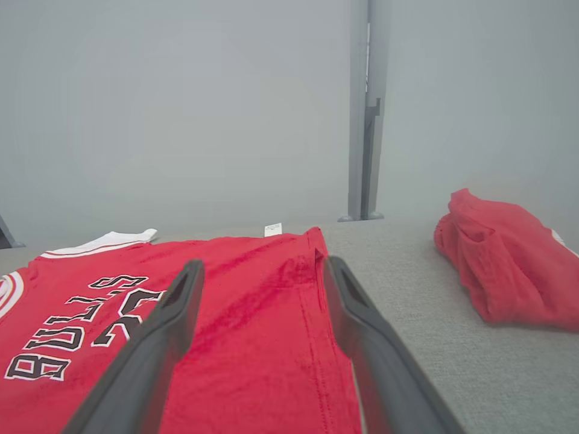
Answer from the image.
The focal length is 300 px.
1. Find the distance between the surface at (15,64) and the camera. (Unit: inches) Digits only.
23.3
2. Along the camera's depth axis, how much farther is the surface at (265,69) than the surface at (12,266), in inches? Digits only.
8.9
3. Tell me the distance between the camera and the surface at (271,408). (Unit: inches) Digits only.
7.5
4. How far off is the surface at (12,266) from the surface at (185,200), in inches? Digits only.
15.4
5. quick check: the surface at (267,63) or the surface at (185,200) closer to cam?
surface at (267,63)
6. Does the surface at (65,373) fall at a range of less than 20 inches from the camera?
Yes.
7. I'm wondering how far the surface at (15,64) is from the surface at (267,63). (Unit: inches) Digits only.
21.4
